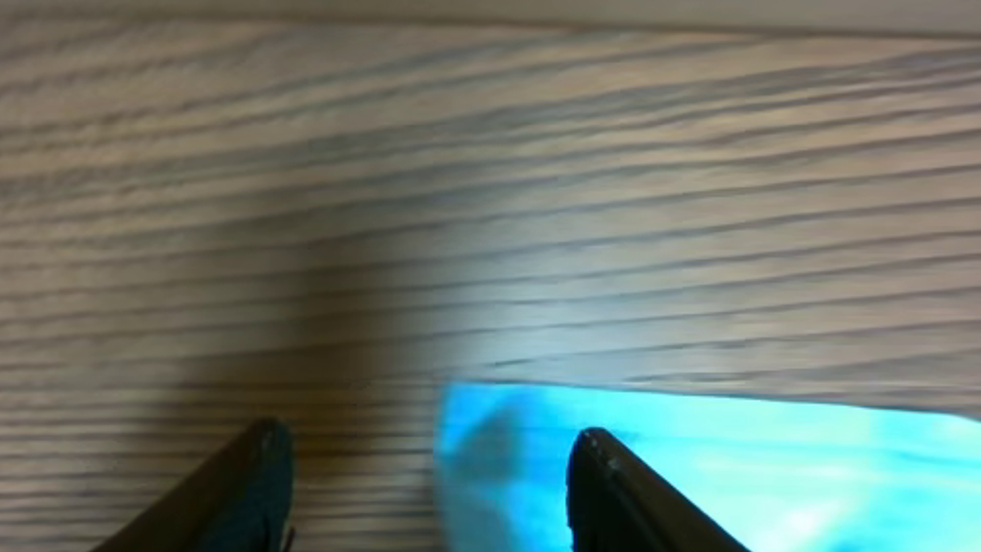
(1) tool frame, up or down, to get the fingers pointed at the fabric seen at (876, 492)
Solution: Down.
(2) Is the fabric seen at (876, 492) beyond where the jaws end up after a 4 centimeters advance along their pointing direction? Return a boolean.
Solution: False
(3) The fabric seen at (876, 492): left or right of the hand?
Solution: Right.
